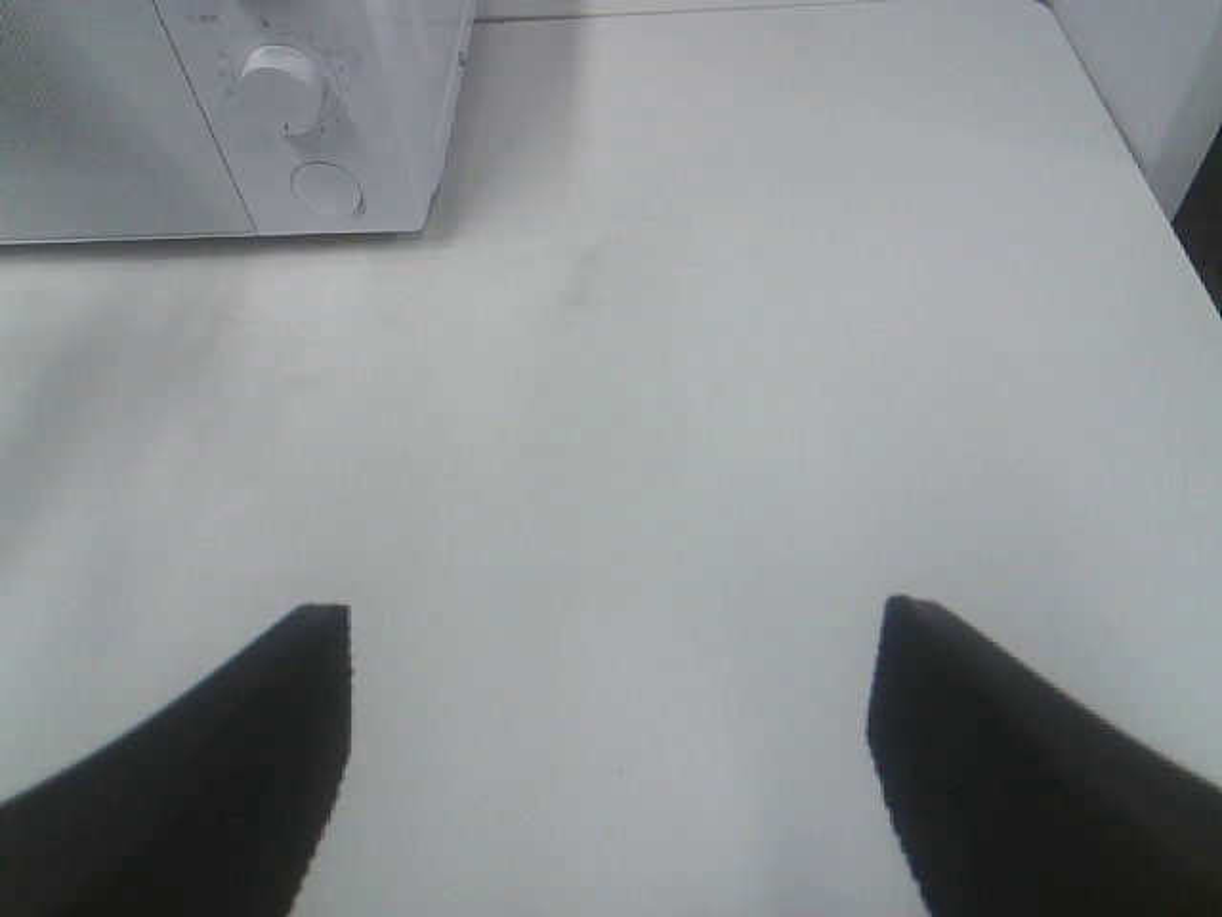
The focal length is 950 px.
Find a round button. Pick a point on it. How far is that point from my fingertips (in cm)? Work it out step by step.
Where the fingertips would meet: at (613, 671), depth ≈ 12.0 cm
Round button: at (329, 191), depth ≈ 48.9 cm
Ahead = object depth − fingertip depth = 48.9 − 12.0 = 36.9 cm
Right of the fingertips ≈ -14.4 cm
Down from the fingertips ≈ -14.9 cm
Total distance = √(ahead² + right² + down²) = √(36.9² + (-14.4)² + (-14.9)²) = 42.3 cm
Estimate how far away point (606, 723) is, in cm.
34.7
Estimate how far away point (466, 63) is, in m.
0.644
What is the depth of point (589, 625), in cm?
37.3
